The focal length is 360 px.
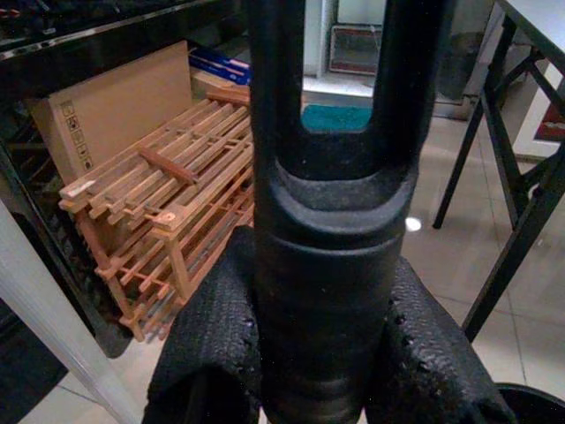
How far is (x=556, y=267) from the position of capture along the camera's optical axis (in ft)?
3.524

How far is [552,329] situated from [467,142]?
54.8 centimetres

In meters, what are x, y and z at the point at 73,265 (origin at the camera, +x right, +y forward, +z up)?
(-0.432, 0.729, -0.115)

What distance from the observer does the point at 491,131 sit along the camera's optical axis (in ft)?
2.601

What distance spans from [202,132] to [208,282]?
2.783 feet

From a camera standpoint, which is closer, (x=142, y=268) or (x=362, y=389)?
(x=362, y=389)

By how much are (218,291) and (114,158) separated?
772 millimetres

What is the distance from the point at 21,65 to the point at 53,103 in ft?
0.273

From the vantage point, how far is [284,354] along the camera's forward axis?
62mm

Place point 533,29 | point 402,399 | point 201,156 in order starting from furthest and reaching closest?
1. point 201,156
2. point 533,29
3. point 402,399

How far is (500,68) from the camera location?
2.999 ft

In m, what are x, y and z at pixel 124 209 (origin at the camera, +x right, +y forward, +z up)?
(-0.280, 0.628, 0.000)

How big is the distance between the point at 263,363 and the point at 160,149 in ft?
2.598

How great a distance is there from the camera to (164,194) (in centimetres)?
65.0

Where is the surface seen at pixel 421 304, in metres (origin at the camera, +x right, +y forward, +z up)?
(0.025, 0.063, -0.017)

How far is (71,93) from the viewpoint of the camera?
659mm

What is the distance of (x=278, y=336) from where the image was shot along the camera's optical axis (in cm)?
6.1

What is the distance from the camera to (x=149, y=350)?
897mm

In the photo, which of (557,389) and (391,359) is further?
(557,389)

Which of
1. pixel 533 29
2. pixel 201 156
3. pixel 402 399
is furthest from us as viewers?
pixel 201 156

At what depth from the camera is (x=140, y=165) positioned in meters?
0.714

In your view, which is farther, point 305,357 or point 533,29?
point 533,29
